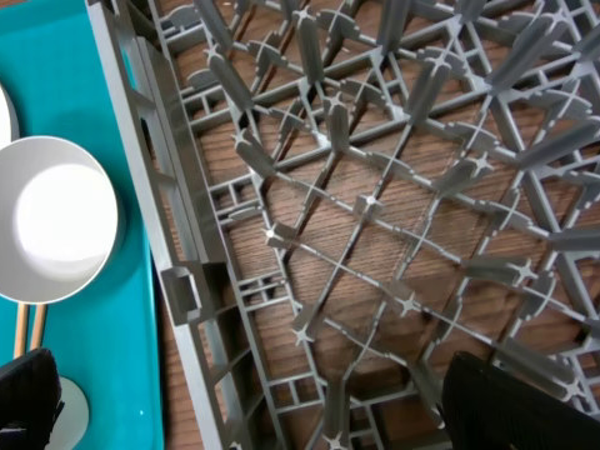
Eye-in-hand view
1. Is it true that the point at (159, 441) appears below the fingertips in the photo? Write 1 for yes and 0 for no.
1
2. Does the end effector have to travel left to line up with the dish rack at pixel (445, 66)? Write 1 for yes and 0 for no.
0
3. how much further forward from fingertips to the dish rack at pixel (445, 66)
134 millimeters
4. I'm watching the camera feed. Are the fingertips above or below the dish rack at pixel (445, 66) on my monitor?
below
